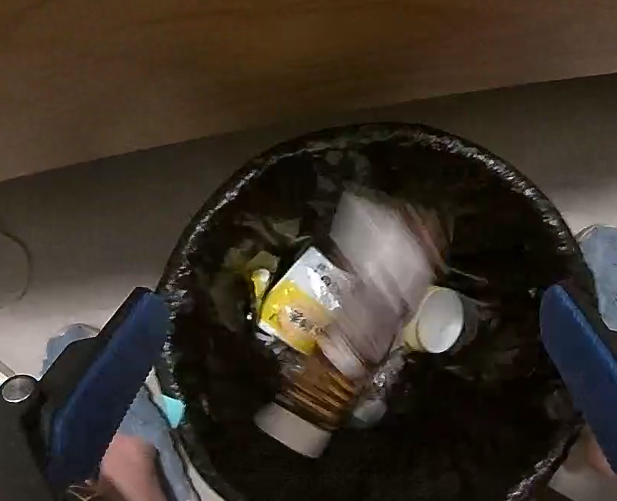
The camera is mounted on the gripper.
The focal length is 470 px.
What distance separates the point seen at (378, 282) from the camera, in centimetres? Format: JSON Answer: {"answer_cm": 36.8}
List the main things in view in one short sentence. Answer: A bin with a black liner holding a bottle-like item with a white cap, a yellow and white package and other trash, with two blue gripper jaws, a wooden surface and a pale floor around it.
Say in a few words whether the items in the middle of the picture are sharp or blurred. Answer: Blurred, as if by motion
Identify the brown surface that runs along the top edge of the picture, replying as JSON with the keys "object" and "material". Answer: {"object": "furniture panel or tabletop", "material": "wood or wood-look"}
